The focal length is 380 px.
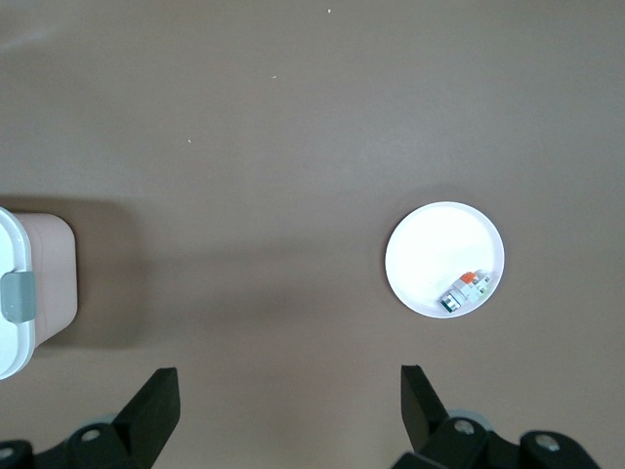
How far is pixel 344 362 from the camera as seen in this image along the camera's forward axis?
24.95 inches

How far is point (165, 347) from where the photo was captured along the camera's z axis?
2.109 feet

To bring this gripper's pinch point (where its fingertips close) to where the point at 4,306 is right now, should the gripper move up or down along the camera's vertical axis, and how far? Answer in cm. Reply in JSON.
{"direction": "down", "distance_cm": 2.9}

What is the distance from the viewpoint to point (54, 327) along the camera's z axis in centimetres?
56.5

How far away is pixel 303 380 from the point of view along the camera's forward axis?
2.100ft

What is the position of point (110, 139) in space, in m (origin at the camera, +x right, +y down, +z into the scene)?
(-0.330, -0.157, 0.607)

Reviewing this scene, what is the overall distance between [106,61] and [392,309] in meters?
0.61

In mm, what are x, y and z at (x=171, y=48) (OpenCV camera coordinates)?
(-224, -294, 587)

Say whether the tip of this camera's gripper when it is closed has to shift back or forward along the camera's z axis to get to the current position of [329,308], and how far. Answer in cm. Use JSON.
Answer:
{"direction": "forward", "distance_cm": 46.0}

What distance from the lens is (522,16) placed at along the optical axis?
1.843 ft

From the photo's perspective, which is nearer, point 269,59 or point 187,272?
point 269,59

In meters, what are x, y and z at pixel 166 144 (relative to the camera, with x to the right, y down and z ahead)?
(-0.238, -0.148, 0.605)

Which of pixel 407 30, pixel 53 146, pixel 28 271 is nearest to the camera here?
pixel 28 271

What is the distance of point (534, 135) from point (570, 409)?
0.46 meters

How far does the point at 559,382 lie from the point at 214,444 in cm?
59.7

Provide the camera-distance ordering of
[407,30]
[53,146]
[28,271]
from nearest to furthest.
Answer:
1. [28,271]
2. [407,30]
3. [53,146]

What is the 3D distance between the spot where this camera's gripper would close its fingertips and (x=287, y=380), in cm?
51.3

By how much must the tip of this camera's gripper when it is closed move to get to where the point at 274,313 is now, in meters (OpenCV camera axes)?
(-0.055, 0.068, 0.465)

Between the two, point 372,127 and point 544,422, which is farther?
point 544,422

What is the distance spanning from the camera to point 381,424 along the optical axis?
64.4cm

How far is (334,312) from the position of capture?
0.62 m

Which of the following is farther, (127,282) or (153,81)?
(127,282)

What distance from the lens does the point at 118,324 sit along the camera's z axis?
641 mm

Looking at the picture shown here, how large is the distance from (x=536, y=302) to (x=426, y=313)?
0.18m

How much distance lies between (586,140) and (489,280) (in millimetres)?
263

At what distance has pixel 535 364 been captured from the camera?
24.46 inches

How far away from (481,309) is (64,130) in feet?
2.42
